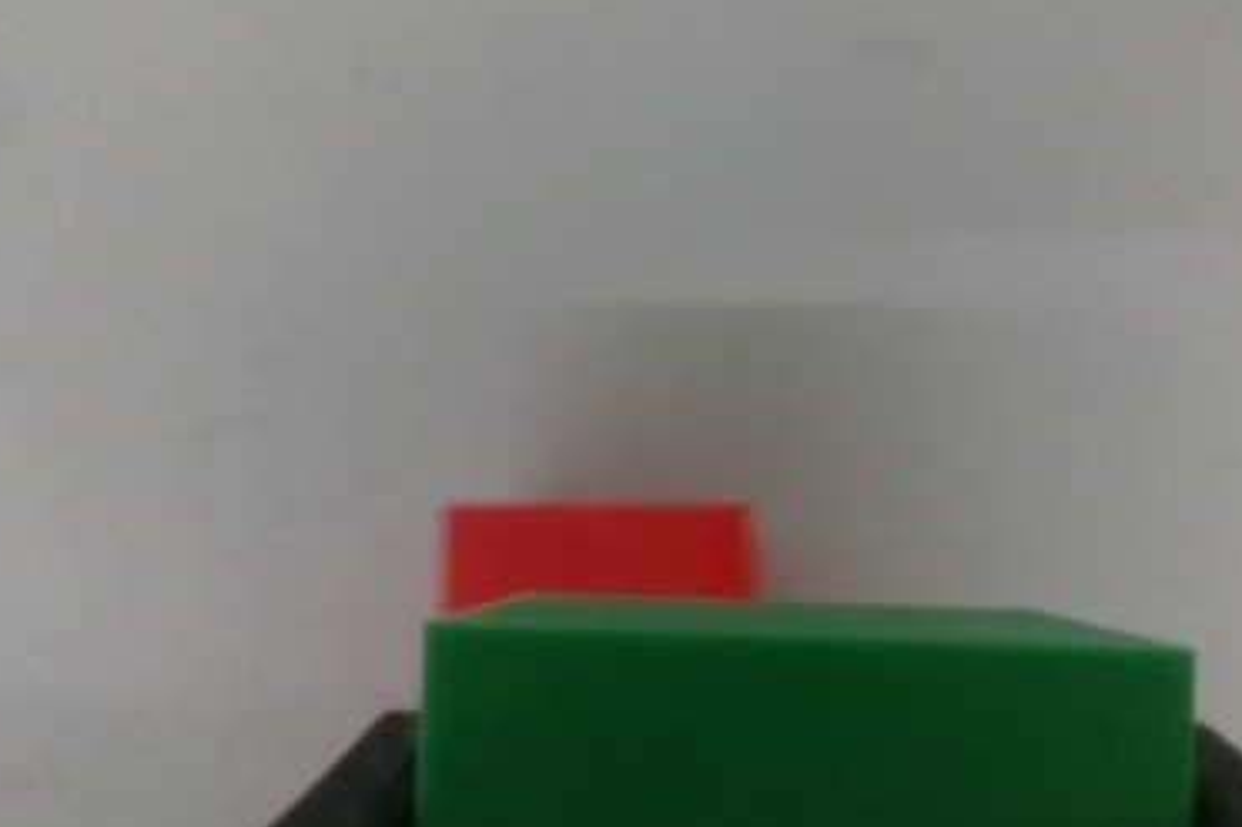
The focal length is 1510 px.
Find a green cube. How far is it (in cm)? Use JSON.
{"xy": [805, 815], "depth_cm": 10.6}
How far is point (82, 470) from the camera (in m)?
0.306
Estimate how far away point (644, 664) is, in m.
0.107
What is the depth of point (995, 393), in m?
0.306
